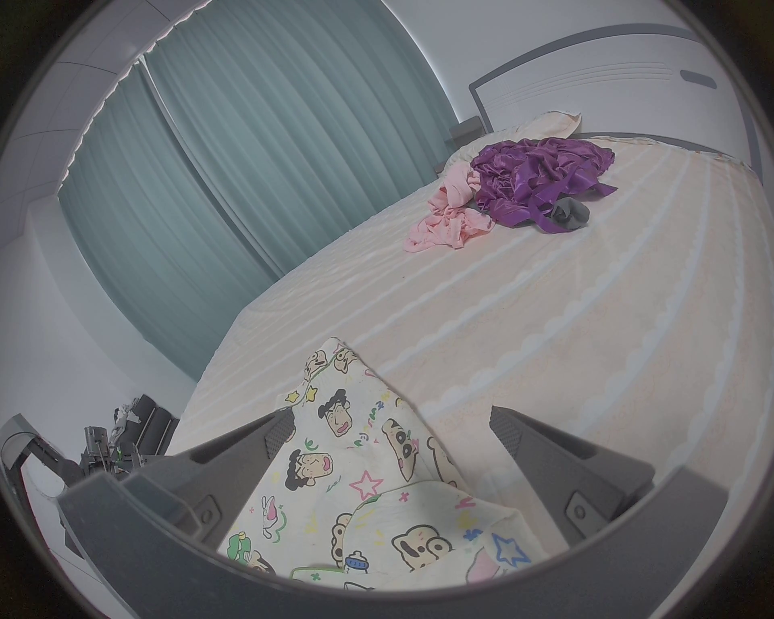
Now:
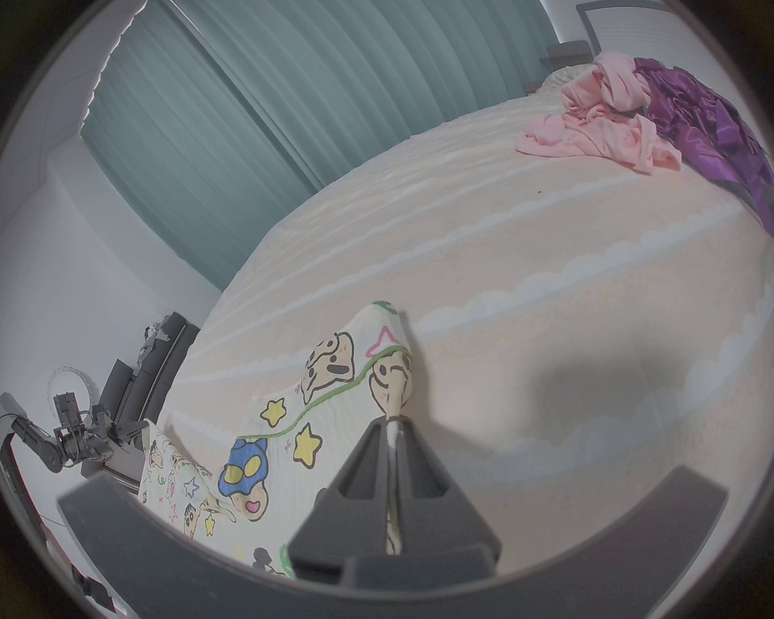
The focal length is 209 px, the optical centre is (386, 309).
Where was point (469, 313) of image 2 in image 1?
[369, 334]
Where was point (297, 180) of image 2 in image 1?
[259, 268]
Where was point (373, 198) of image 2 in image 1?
[327, 288]
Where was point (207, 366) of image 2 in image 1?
[218, 413]
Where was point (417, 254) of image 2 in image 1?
[351, 317]
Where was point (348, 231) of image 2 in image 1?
[314, 311]
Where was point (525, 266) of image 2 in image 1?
[389, 312]
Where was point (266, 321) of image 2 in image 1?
[270, 368]
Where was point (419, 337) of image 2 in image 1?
[353, 347]
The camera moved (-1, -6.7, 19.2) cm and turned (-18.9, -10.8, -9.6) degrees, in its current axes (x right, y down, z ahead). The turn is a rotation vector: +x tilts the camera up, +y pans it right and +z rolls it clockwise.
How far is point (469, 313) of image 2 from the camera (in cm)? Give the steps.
Match in image 1: (369, 334)
Lens distortion: small
Without the rotation = (369, 334) rotated by (18.9, 10.8, 9.6) degrees = (411, 264)
Parallax in x = 411 - 469 = -58 px
Pixels from centre = 411 - 386 = 25 px
Depth = (focal length · move right - pixels from centre · move ahead) / parallax = (209 · (-1) - 25 · 19.2) / (-58) = (-209 - 480) / (-58) = -689 / (-58) = 11.9 cm
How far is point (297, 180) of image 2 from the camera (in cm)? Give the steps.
Match in image 1: (259, 268)
Lens distortion: too large to triangulate
Depth by eye ≈ 119.1 cm
